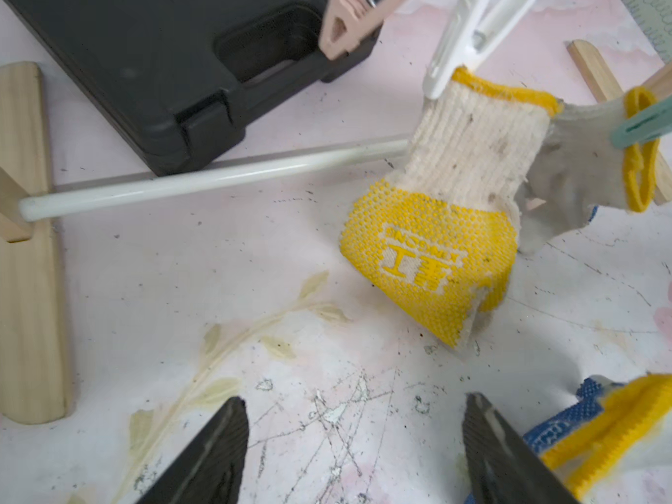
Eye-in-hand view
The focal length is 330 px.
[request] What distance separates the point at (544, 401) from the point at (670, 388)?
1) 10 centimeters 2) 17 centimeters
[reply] 2) 17 centimeters
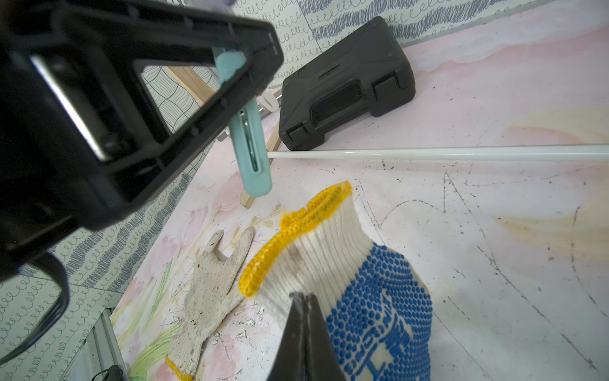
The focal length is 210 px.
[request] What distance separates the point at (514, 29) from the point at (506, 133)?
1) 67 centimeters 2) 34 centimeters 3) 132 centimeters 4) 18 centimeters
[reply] 4) 18 centimeters
